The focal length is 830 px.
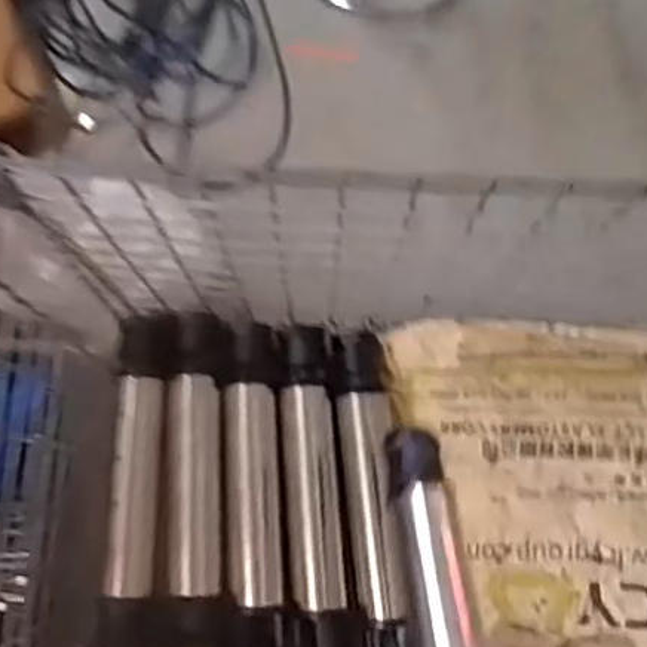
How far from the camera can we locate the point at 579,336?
1.010 metres

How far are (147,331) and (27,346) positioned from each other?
0.488ft

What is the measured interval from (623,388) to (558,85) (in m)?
0.555

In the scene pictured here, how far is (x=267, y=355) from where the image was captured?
0.989m

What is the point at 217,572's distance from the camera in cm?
94.4

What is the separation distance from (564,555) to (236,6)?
926 millimetres

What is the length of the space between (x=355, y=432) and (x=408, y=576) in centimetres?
23.8

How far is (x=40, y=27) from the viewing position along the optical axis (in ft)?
4.232

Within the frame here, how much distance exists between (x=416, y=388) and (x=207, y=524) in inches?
11.52

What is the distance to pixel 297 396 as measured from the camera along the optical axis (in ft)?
3.228

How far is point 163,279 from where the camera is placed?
1011 millimetres

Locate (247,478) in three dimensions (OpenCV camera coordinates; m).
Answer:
(-0.088, 0.170, 0.963)

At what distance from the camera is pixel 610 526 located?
3.366 ft

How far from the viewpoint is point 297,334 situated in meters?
0.995

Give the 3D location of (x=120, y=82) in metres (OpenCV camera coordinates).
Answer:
(-0.328, -0.391, 1.294)

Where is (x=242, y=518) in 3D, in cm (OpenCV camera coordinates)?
(-9.2, 21.2, 95.5)

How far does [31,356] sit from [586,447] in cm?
65.1

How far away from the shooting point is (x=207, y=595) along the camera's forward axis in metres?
0.938
